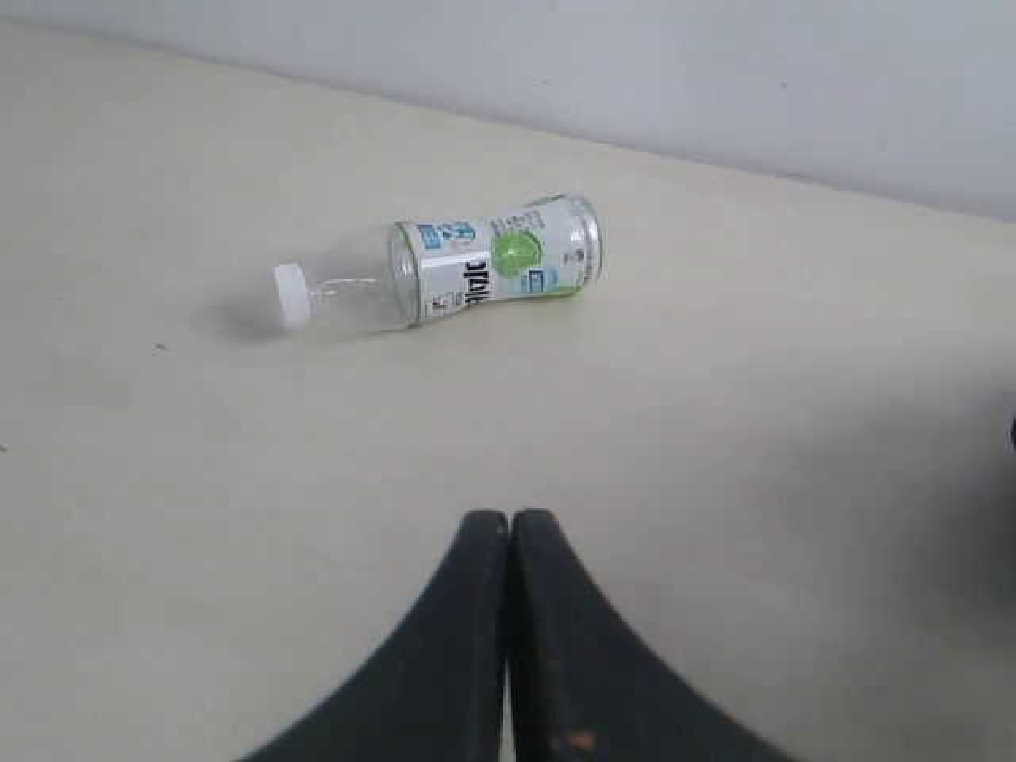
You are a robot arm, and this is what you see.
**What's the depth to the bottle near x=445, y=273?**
Roughly 49.9 centimeters.

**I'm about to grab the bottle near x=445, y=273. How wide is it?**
Roughly 6.1 centimeters.

